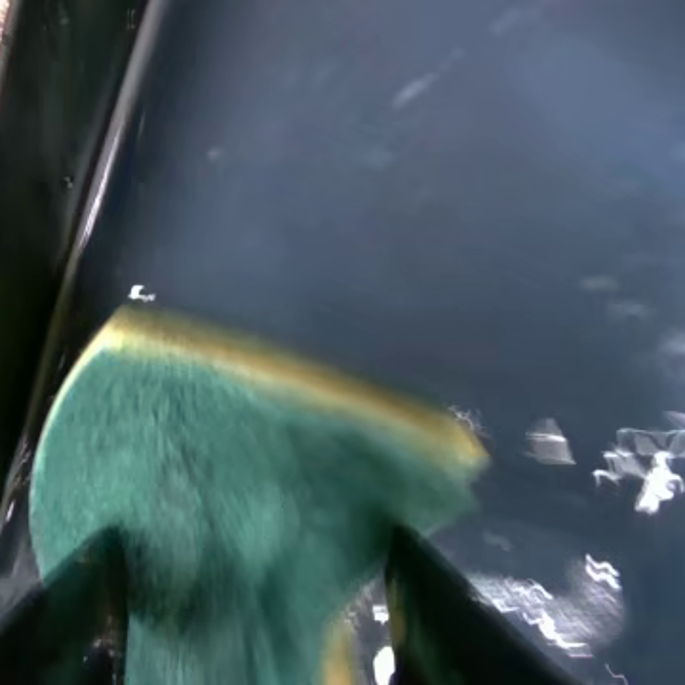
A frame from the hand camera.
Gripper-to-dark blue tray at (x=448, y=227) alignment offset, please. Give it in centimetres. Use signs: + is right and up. (3.6, 4.1)
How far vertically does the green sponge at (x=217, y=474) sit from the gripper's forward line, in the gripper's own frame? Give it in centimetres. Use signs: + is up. 1.5
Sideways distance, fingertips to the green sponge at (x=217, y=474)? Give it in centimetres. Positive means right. -0.5
